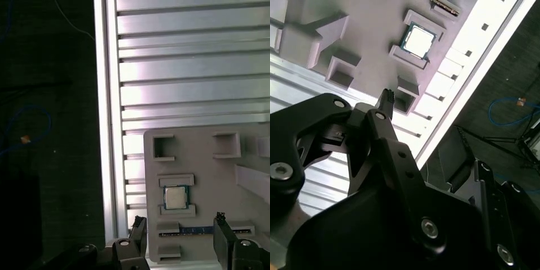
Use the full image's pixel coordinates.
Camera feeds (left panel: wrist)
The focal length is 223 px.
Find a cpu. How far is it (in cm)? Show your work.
Location: (174, 197)
Endpoints: (164, 197), (188, 197)
Size in pixels = 188 - 164 = 24 px
Real size ~ 3.8 cm
Depth = focal length * real size / size in pixels = 223 * 3.8 / 24 = 35.3 cm
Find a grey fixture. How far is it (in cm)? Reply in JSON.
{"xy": [212, 180], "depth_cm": 35.1}
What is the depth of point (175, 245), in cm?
34.8
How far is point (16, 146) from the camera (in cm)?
122.1
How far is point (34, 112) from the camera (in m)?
1.230
